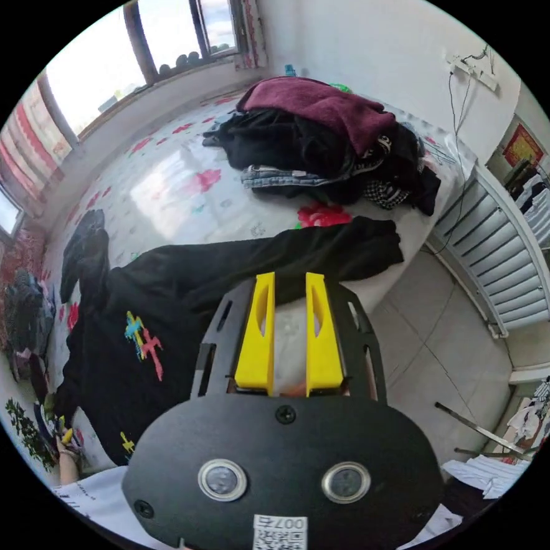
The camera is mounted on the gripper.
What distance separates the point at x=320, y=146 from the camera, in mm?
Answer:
about 291 millimeters
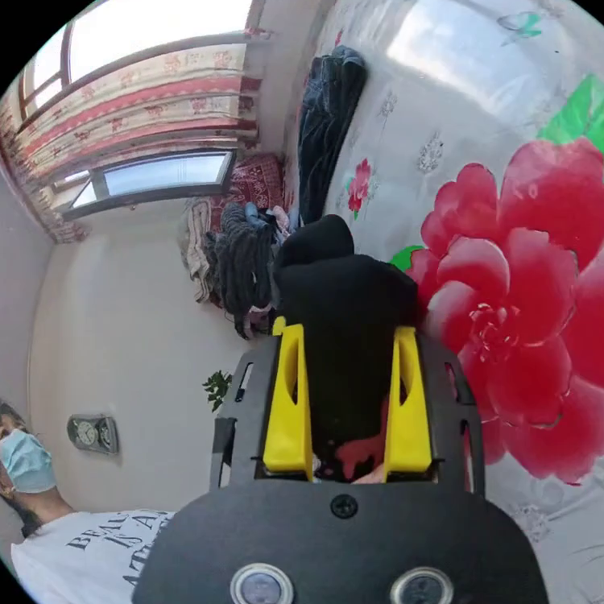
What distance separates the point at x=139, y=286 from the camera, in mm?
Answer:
about 1502 millimeters
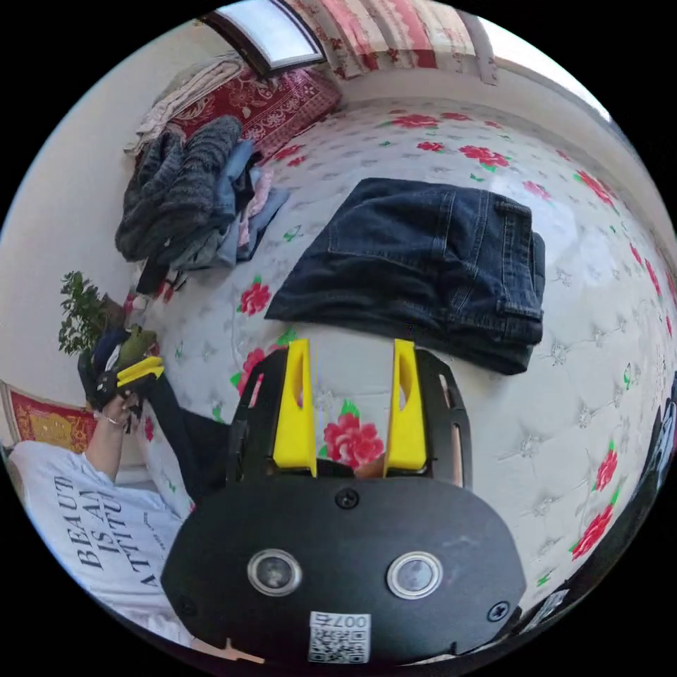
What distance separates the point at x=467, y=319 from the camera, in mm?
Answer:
about 185 millimeters
